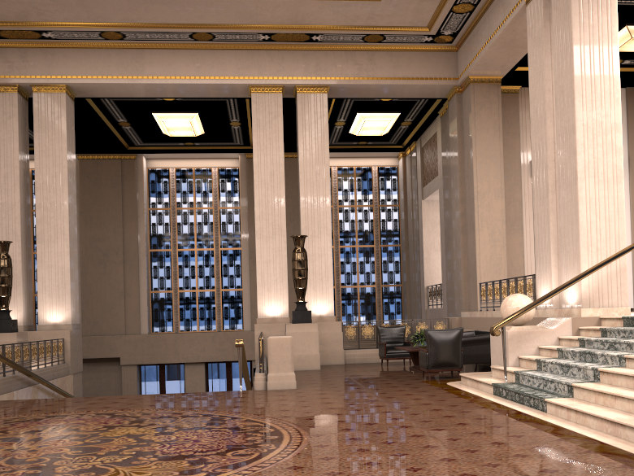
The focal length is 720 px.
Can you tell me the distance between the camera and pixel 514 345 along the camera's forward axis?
9900 mm

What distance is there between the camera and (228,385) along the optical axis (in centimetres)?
2257

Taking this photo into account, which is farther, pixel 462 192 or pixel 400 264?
pixel 400 264

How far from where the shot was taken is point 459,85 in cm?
1690

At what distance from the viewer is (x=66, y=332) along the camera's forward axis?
1552cm

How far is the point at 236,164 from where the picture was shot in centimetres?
2386

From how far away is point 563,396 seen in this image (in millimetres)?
7490

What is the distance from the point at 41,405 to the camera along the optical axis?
970 centimetres

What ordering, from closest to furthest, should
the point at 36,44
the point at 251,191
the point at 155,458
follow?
the point at 155,458 → the point at 36,44 → the point at 251,191

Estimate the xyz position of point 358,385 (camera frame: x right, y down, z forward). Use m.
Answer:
(0.64, 2.29, 11.00)

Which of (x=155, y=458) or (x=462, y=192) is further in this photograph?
(x=462, y=192)

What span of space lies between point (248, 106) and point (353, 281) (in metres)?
7.52

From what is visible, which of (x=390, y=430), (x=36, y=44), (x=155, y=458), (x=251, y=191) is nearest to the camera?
(x=155, y=458)

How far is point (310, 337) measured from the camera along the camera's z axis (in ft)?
47.7

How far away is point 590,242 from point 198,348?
14.6 metres

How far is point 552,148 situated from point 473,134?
4.90 metres

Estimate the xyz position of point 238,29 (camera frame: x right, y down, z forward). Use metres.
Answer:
(-1.66, -4.40, 15.78)

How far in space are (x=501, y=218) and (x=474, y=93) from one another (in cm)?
285

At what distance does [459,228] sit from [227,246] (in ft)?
30.5

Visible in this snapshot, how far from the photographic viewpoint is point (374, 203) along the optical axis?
24053mm

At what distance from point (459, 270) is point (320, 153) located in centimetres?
423

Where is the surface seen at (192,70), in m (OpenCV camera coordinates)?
(-2.76, -3.70, 16.44)
